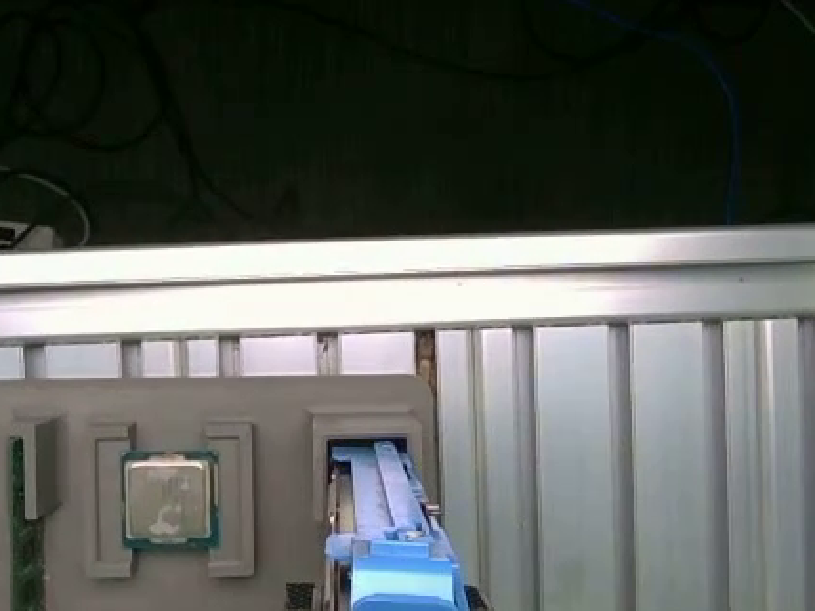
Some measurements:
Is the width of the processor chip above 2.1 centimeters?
yes
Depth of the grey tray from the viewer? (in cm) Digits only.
29.9
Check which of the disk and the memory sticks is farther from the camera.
memory sticks
